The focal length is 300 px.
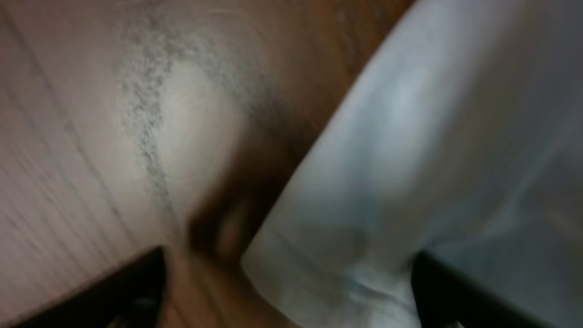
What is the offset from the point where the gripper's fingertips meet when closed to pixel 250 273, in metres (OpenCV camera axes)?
(-0.014, 0.005, 0.012)

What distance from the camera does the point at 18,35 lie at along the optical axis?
0.08 m

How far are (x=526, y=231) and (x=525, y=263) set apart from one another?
0.01 metres

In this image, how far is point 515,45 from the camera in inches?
3.00

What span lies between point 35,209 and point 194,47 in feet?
0.28

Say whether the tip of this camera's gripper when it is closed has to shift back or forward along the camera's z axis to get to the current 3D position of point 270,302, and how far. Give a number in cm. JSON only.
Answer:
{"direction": "forward", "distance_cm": 1.8}

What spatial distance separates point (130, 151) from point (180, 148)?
1.7 centimetres

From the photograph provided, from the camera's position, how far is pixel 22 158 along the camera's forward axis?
0.322ft

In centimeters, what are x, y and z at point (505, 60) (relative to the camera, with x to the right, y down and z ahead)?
(5.7, -2.7, 7.7)

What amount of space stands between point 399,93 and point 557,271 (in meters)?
0.08

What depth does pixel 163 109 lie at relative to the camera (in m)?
0.09

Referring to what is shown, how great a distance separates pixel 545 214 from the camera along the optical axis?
9.2cm

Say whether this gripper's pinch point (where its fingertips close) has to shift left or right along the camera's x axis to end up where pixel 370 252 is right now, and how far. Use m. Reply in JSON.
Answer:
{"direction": "right", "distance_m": 0.027}

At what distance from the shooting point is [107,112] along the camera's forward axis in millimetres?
91

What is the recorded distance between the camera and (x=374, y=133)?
0.281 ft

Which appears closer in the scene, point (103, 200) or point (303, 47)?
point (303, 47)

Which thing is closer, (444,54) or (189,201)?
(444,54)

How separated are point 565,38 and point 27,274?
19.4 centimetres

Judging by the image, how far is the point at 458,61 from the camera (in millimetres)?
78

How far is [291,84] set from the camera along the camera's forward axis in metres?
0.08

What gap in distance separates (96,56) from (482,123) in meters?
0.11

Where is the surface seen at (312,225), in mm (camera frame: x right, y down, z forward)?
(8, 21, 97)

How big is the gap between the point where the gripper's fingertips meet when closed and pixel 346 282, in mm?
24

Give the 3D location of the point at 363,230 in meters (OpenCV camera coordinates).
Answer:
(0.024, 0.022, 0.096)
